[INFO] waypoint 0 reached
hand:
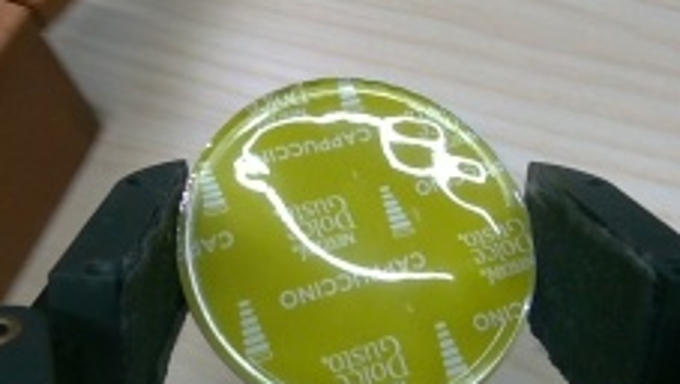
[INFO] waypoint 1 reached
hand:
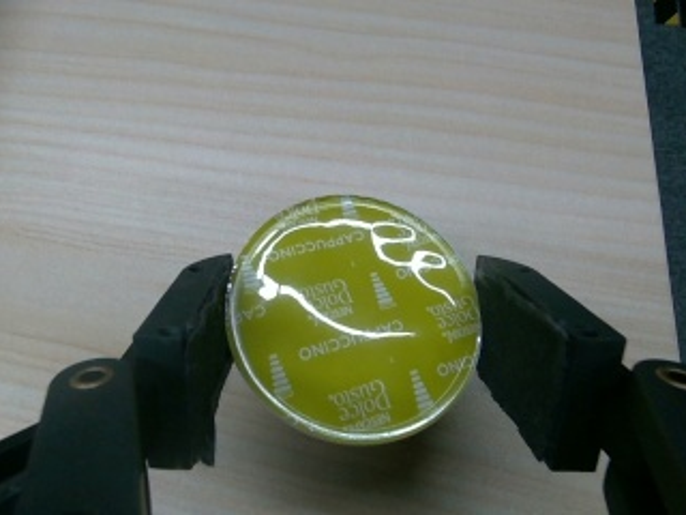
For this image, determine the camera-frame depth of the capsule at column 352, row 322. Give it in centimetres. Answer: ~8.2 cm
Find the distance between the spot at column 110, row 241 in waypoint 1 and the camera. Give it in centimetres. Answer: ~13.8 cm
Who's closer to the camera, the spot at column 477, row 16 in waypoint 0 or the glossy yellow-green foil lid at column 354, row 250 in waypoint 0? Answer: The glossy yellow-green foil lid at column 354, row 250 in waypoint 0
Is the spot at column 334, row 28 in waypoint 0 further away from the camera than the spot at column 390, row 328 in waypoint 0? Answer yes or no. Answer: Yes
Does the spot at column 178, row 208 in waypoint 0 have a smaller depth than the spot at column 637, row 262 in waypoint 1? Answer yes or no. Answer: Yes
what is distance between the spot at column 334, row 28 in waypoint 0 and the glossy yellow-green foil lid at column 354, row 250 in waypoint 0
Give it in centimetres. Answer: ~12.3 cm
